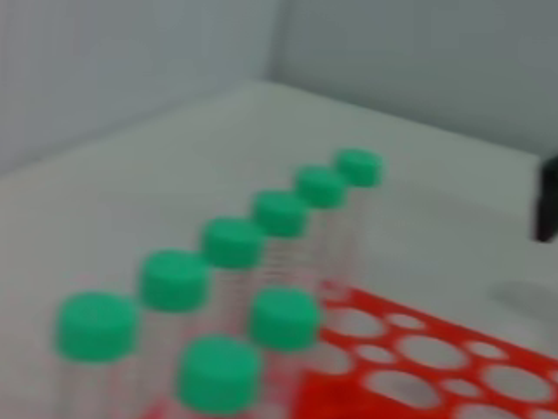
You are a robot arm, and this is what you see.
(1) Which is the far one, point [489, 73] or point [244, 379]?
Solution: point [489, 73]
(2) Which is the far one, point [494, 364] or point [442, 39]?
Solution: point [442, 39]
(3) Is point [235, 40] more than 150 cm from where the picture was taken? Write 1 for yes and 0 for no.
Solution: 0
(4) How far off is point [348, 33] from whoever took this picture?
Solution: approximately 93.7 cm
(5) I'd like the distance from the camera to point [444, 103].
Solution: approximately 92.2 cm
(6) If I drew a straight line from point [348, 33] to point [444, 103], how long would it be?
Solution: approximately 10.6 cm
(7) How far is it from point [235, 40] over to point [244, 379]?
Solution: approximately 64.5 cm
